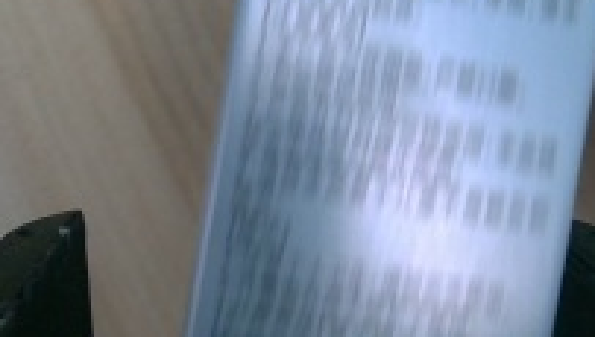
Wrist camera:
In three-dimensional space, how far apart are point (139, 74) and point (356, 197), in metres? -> 0.078 m
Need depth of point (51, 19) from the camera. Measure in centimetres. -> 14.4 cm
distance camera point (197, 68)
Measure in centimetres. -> 14.6 cm
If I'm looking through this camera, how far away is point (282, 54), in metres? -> 0.075 m
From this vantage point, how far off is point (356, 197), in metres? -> 0.085 m
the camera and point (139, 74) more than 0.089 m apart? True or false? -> true
